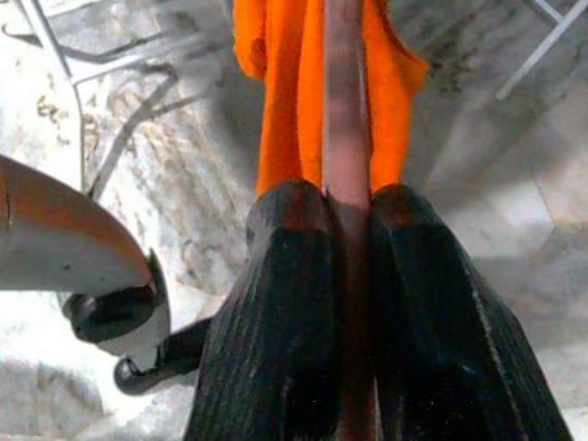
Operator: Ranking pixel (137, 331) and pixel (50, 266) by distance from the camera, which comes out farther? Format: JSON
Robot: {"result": "pixel (137, 331)"}
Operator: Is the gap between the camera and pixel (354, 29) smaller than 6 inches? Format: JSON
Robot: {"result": true}
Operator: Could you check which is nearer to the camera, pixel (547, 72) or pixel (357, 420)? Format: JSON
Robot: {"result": "pixel (357, 420)"}
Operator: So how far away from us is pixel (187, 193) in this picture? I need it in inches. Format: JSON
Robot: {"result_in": 39.2}
